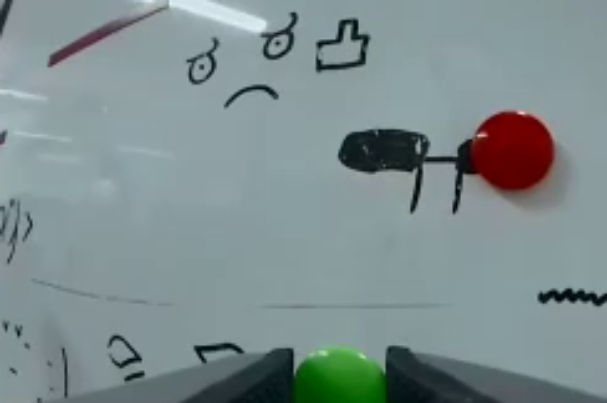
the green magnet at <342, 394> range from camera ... 0.101 meters
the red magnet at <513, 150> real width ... 0.030 meters
